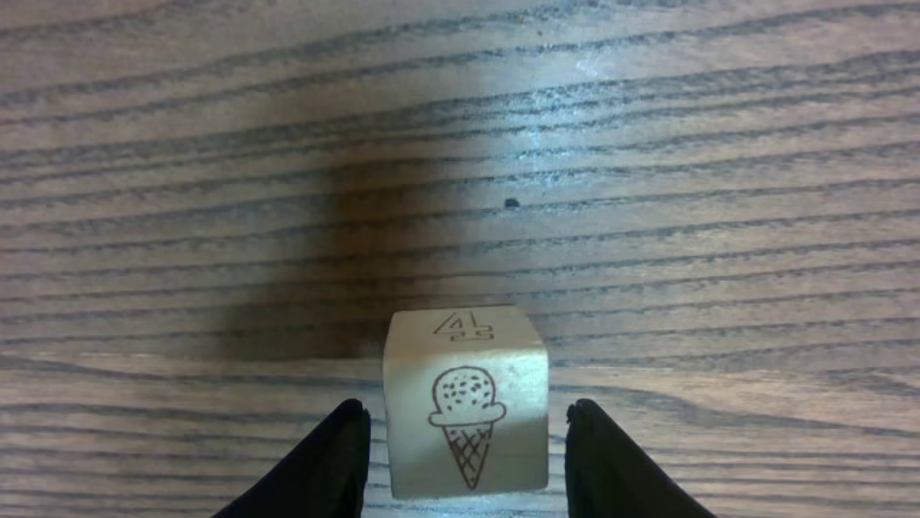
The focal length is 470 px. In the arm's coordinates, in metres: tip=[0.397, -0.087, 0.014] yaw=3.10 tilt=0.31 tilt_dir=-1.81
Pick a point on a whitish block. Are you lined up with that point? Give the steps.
Whitish block: pixel (465, 357)
Spot straight below the gripper: (457, 425)
Offset right in the picture ≈ 0.001 m
Offset up in the picture ≈ 0.018 m
Picture right, in the arm's axes = (cos(yaw), sin(yaw)) = (cos(3.10), sin(3.10)) = (-0.999, 0.042)
Picture up, in the arm's axes = (-sin(yaw), cos(yaw)) = (-0.042, -0.999)
Move = offset right × picture right + offset up × picture up = 0.001 × (-0.999, 0.042) + 0.018 × (-0.042, -0.999) = (-0.002, -0.018) m
Goal = tip + move = (0.397, -0.087) + (-0.002, -0.018) = (0.395, -0.105) m
Distance to move = √((-0.002)² + (-0.018)²) = 0.018 m
Lined up (within 0.02 m)? 0.018 < 0.02, so yes
